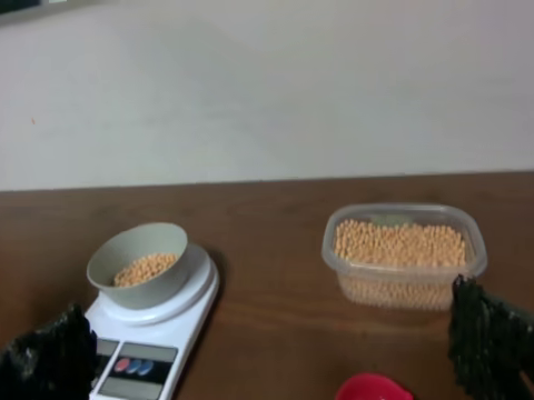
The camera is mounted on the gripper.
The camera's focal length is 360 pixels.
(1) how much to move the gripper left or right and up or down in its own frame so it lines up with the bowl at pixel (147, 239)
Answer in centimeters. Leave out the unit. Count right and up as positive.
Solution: [-14.8, -17.4]
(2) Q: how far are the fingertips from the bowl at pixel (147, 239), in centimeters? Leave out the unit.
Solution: 40.5
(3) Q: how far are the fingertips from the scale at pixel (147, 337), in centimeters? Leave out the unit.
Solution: 33.9
